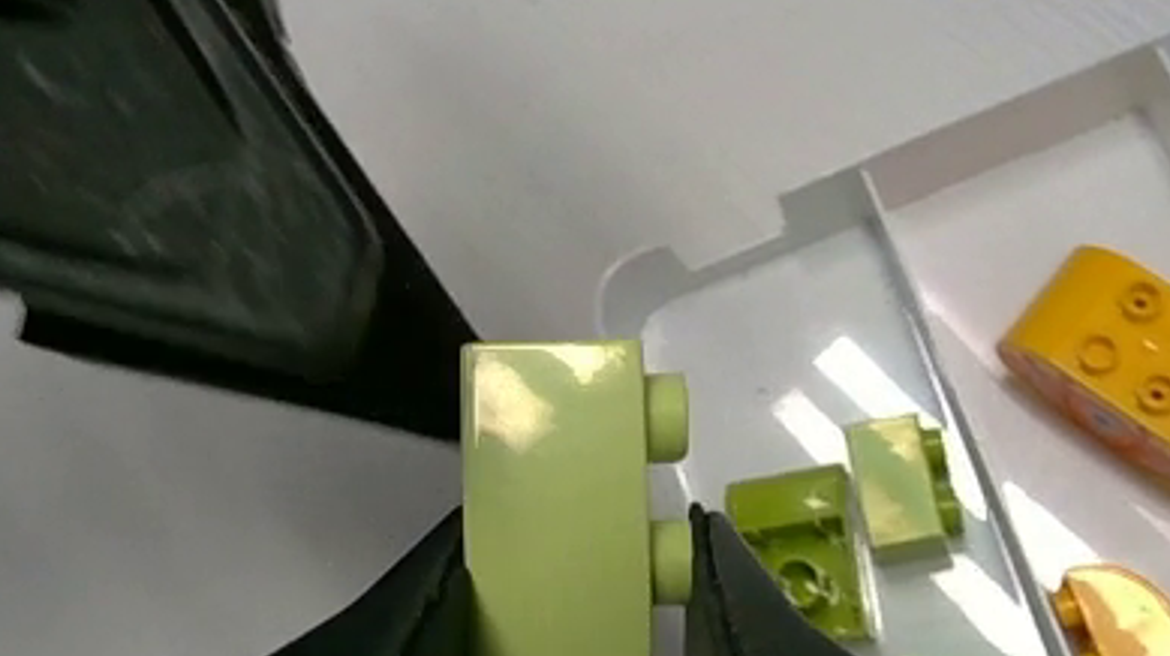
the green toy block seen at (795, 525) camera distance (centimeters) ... 30.2
